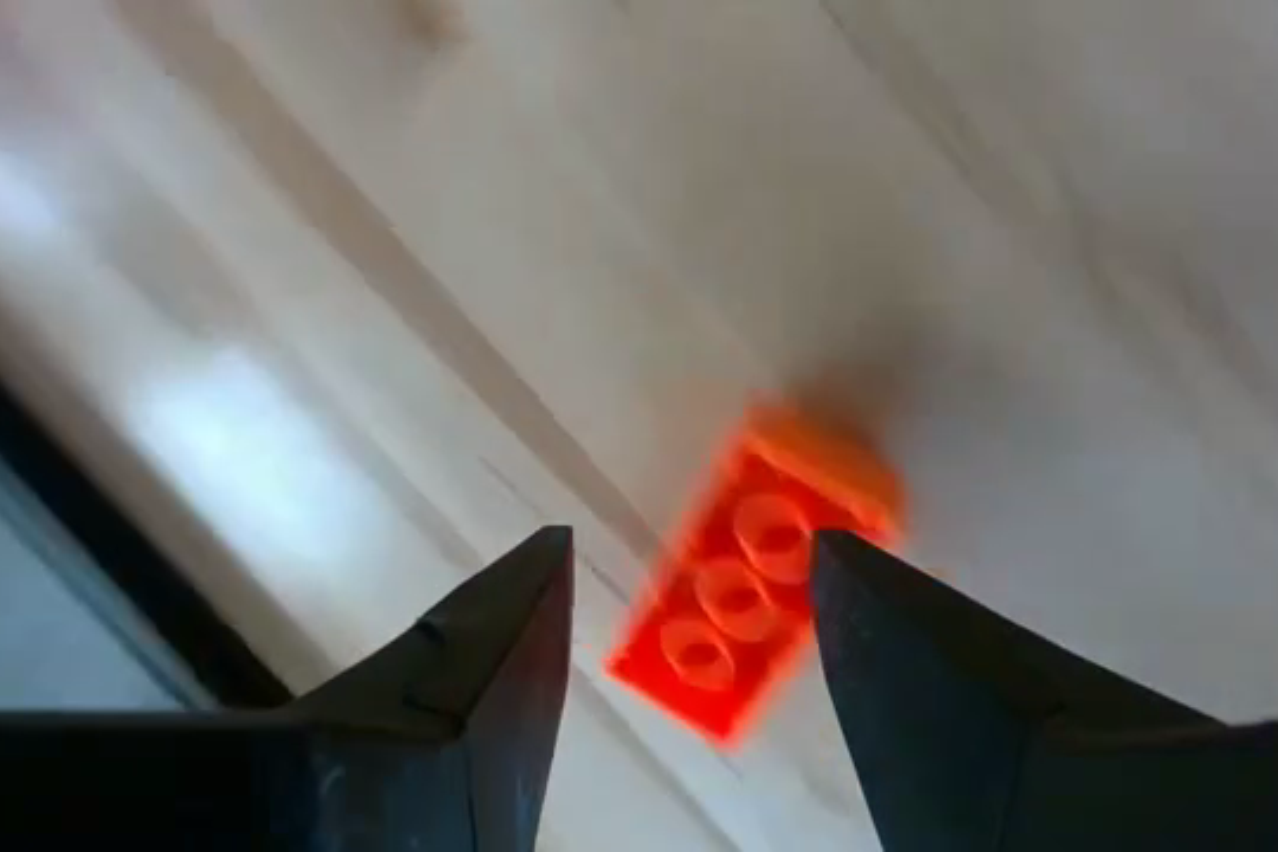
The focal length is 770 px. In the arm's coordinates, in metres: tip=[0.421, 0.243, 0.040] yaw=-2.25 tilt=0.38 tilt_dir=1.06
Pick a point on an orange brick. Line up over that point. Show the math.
Orange brick: pixel (753, 576)
Going straight down, the gripper lands at: (748, 491)
Offset right in the image ≈ 0.003 m
Offset up in the image ≈ -0.016 m
Image right, in the arm's axes = (cos(yaw), sin(yaw)) = (cos(-2.25), sin(-2.25)) = (-0.628, -0.778)
Image up, in the arm's axes = (-sin(yaw), cos(yaw)) = (0.778, -0.628)
Move = offset right × image right + offset up × image up = 0.003 × (-0.628, -0.778) + (-0.016) × (0.778, -0.628) = (-0.014, 0.008) m
Goal = tip + move = (0.421, 0.243) + (-0.014, 0.008) = (0.407, 0.251) m
Distance to move = √((-0.014)² + 0.008²) = 0.016 m
Lined up before moving (within 0.02 m)? 0.016 < 0.02, so yes
